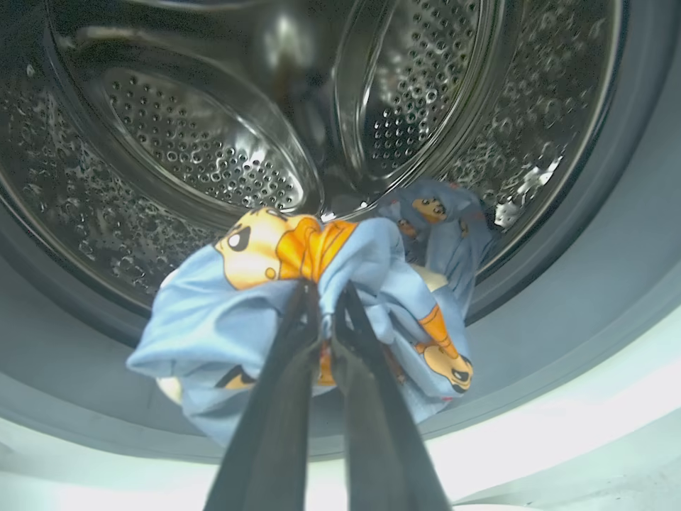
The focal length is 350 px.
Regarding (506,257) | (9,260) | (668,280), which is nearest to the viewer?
(668,280)

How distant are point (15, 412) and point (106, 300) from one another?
7.3cm

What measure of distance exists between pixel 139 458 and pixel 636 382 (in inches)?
11.99

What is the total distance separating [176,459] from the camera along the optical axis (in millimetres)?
209

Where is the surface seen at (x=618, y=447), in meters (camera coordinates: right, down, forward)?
(0.193, 0.134, 0.236)

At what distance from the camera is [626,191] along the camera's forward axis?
0.147 metres

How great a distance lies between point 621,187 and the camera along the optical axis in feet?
0.490

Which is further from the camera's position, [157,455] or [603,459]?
[603,459]

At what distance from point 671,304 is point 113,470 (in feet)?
1.018

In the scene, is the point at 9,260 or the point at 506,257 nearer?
the point at 9,260

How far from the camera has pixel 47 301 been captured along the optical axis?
0.180 meters

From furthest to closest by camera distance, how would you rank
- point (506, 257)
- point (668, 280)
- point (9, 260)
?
point (506, 257), point (9, 260), point (668, 280)

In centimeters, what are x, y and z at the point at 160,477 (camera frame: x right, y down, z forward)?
(-11.7, 14.5, 22.3)

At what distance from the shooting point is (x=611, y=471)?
0.920 ft

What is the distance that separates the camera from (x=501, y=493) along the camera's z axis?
0.278 m

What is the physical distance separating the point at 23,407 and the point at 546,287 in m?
0.271

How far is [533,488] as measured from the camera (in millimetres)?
279

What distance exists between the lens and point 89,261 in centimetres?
20.8

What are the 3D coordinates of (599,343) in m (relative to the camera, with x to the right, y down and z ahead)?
(0.127, 0.044, 0.169)

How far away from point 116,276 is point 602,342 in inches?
10.86

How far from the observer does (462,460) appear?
10.22 inches

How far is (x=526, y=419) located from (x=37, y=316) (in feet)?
0.971

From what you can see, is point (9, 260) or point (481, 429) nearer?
point (9, 260)
